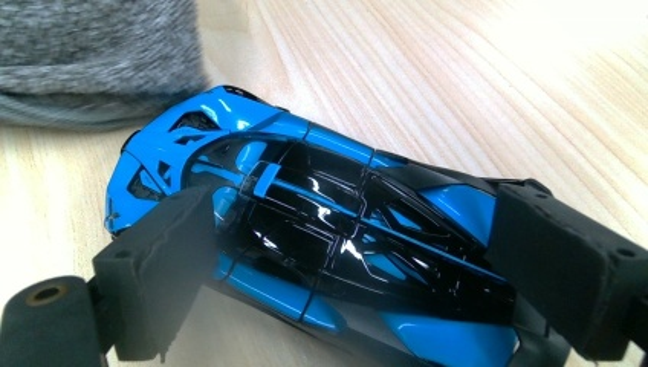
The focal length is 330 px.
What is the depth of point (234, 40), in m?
0.172
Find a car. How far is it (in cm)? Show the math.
Location: (352, 225)
Opposite edges: (317, 336), (374, 149)
Span in pixels = sqrt((374 - 317)^2 + (336 - 149)^2) = 195 px
Actual span: about 5.5 cm
Depth = focal length * actual span / span in pixels = 330 * 5.5 / 195 = 9.3 cm
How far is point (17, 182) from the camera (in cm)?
13.2
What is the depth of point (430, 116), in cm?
15.4
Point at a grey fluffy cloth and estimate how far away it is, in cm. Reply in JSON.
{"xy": [100, 57], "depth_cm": 12.1}
